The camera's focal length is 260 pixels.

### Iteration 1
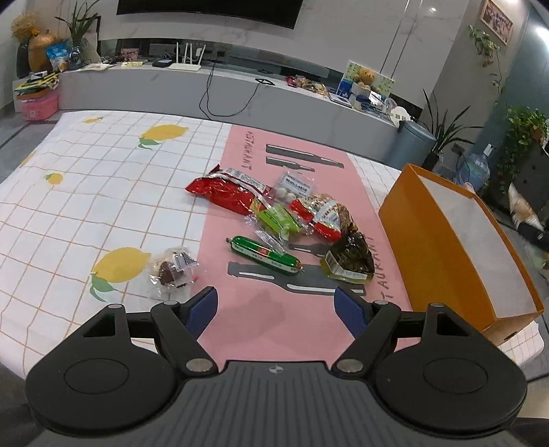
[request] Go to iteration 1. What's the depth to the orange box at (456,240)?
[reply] about 9.9 in

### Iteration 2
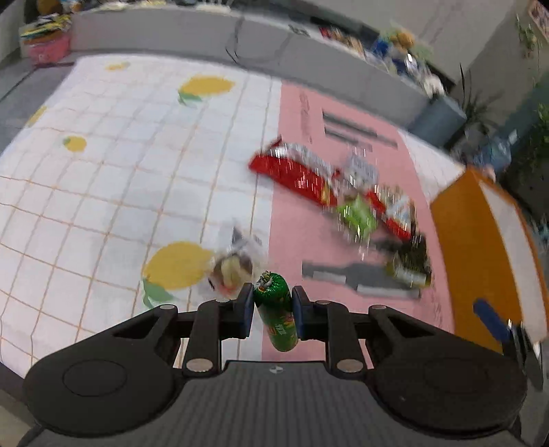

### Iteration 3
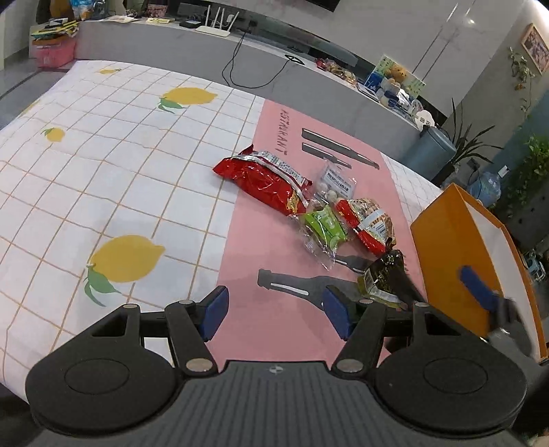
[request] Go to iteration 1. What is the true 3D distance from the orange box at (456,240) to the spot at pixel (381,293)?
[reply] about 4.7 in
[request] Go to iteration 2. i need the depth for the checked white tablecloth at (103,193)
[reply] about 9.0 in
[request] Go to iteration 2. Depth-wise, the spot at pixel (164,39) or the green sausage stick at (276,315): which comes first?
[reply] the green sausage stick at (276,315)
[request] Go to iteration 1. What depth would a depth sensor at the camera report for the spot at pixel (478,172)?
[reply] about 68.0 in
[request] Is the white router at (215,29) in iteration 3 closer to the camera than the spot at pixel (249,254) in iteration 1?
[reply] no
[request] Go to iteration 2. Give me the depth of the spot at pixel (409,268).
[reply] about 11.6 in
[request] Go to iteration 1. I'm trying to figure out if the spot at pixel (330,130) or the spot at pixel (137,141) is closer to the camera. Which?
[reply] the spot at pixel (137,141)
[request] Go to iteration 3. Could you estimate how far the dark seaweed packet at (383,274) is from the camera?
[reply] about 10.1 in
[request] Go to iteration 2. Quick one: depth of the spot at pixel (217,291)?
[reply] about 8.3 in
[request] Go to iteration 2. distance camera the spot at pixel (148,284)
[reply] about 8.0 in
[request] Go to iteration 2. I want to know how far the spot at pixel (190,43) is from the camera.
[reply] about 42.9 in
